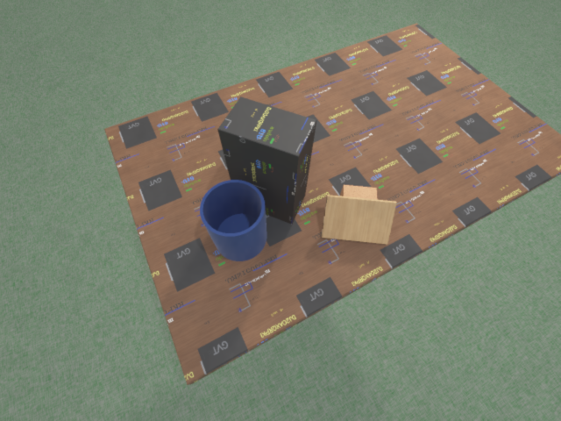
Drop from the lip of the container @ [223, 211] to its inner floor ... 99 millimetres
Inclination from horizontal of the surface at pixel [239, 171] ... 90°
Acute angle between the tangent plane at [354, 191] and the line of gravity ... 90°
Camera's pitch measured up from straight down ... 28°
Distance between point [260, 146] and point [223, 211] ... 167 millimetres
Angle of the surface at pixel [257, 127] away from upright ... 90°
